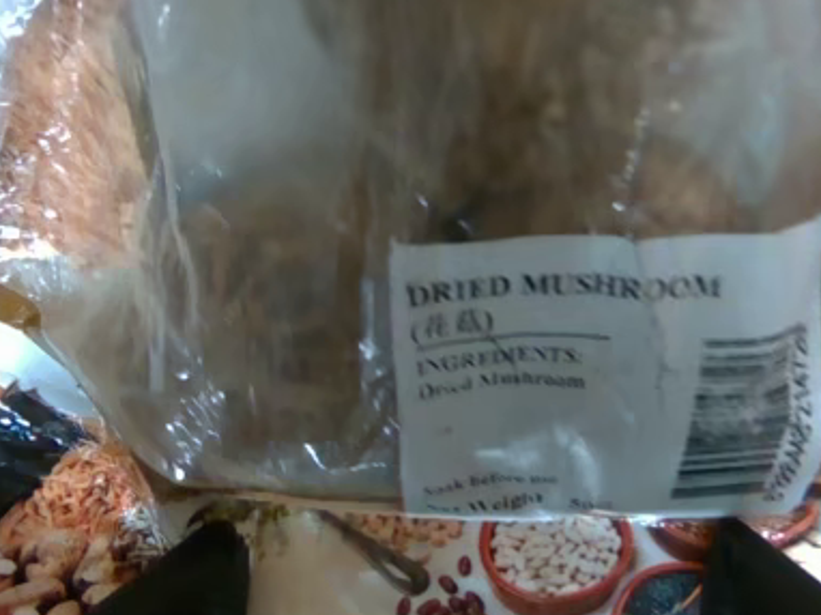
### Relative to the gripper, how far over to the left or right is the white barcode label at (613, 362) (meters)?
Right by 0.016m.

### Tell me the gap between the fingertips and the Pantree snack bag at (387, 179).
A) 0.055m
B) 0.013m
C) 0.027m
A)

